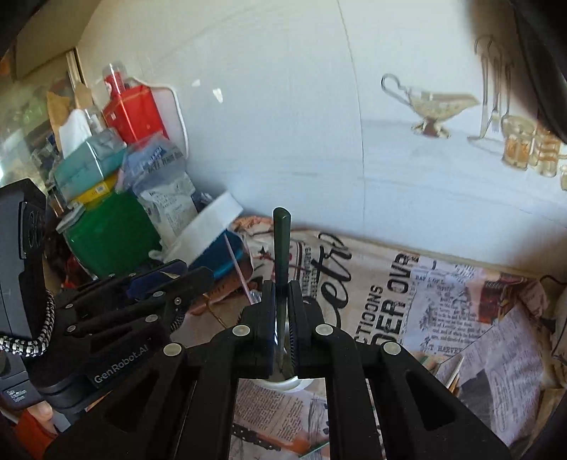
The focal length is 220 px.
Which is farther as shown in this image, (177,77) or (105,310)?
(177,77)

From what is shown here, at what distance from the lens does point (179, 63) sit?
0.29 metres

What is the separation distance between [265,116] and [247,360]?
33.6 cm

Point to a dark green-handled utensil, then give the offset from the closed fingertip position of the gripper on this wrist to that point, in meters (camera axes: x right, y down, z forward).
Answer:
(281, 244), offset (0.001, -0.032, -0.032)

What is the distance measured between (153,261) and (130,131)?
0.29 m

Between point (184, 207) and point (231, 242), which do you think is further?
point (231, 242)

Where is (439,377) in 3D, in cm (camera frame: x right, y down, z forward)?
(24.1, 21.4, 20.2)

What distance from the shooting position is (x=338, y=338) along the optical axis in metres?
0.07

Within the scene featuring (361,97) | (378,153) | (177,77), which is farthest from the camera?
(177,77)

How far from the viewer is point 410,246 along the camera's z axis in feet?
1.12

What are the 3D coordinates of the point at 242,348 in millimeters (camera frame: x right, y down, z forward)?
(-13, 42, 72)

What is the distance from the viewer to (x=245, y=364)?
6.5cm

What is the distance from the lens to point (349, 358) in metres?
0.06

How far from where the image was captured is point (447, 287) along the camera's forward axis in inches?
12.02

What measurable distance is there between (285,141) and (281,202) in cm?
13.2

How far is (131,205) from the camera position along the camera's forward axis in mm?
370

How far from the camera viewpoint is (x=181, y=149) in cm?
44.3

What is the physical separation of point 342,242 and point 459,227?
0.694 feet
